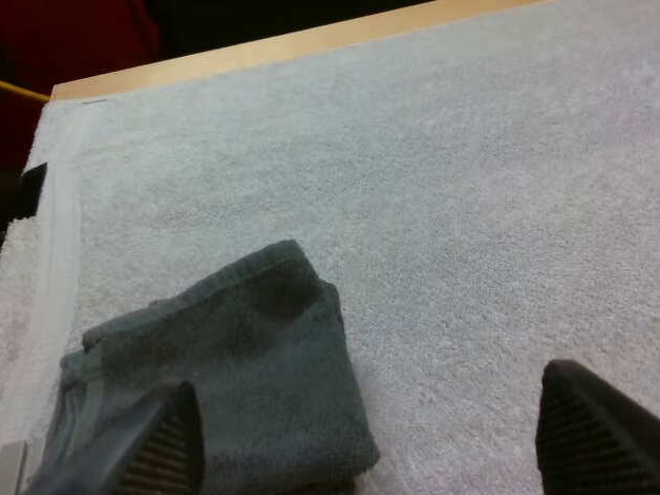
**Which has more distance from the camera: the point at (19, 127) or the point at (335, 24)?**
the point at (19, 127)

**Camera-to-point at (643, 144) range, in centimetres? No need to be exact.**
47 centimeters

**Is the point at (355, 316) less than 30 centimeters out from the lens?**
no

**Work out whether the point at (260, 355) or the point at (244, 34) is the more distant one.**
the point at (244, 34)

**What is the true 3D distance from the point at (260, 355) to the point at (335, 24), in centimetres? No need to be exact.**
45 centimeters

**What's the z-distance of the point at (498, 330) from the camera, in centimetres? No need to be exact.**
38 centimeters

